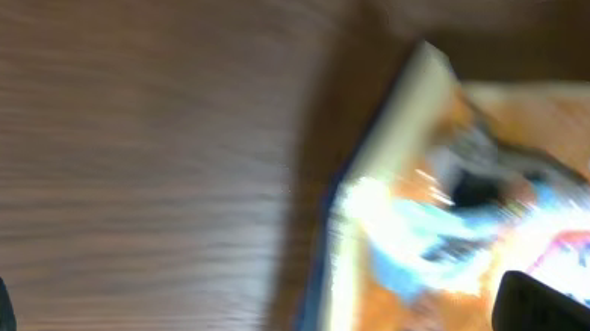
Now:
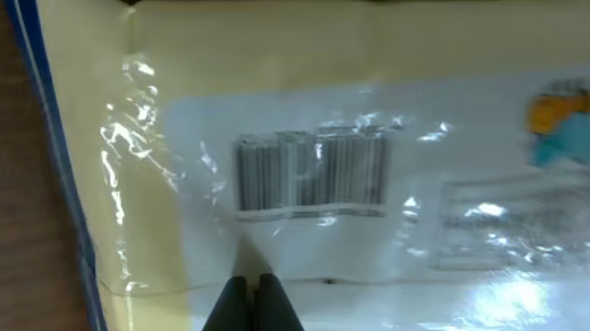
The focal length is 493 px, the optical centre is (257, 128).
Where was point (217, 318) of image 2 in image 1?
on the gripper
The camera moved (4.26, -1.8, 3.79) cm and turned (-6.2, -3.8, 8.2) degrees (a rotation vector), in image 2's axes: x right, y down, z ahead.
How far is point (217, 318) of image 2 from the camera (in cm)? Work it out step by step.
In image 1: it moves with the camera, so can't triangulate
Depth by eye: about 7.7 cm
